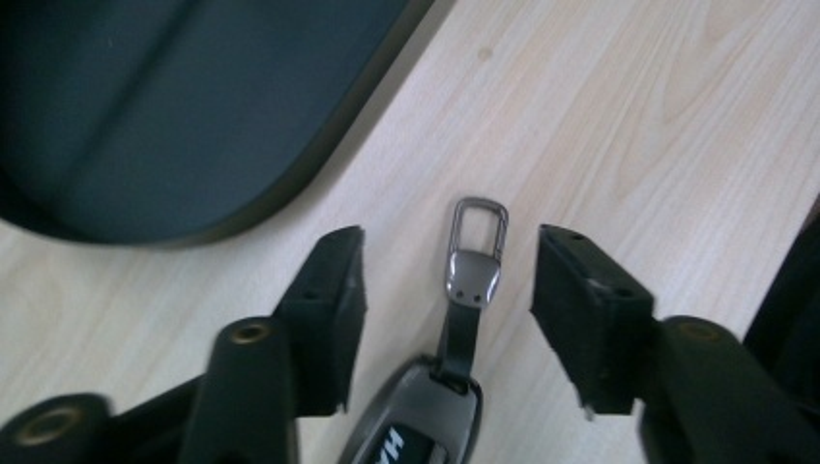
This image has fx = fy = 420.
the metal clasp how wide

2.1 cm

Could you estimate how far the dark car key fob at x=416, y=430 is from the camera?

14.3 cm

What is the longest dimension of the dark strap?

2.7 cm

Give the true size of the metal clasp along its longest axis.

4.3 cm

